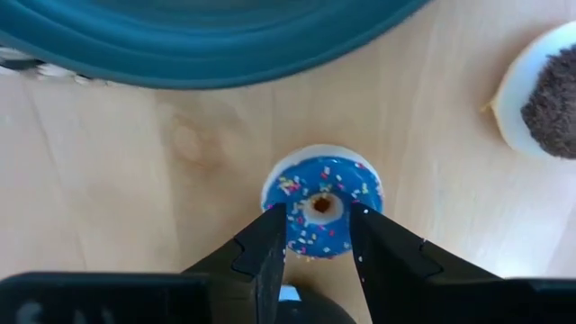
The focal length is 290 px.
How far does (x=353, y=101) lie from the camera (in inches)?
4.71

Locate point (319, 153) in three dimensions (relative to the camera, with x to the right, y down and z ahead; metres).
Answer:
(0.012, -0.005, 0.118)

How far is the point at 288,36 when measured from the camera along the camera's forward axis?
8.9 cm

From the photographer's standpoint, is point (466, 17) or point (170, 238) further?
point (170, 238)

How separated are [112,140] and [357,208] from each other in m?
0.106

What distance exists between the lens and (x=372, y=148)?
0.127m

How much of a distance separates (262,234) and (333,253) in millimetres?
62

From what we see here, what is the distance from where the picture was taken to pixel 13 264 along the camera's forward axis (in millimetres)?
150

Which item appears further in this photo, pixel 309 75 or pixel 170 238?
pixel 170 238

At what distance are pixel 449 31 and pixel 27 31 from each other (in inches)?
5.41

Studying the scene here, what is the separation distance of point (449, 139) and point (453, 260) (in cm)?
7.8

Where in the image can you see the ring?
[306, 240]

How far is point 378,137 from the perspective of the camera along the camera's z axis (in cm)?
12.6

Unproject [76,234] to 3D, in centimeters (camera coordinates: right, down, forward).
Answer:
(-10.7, 3.5, 14.5)

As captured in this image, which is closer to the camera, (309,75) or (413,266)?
(413,266)

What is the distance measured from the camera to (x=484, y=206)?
0.143 m

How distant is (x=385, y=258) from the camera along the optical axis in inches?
3.05

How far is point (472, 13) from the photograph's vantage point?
108 mm
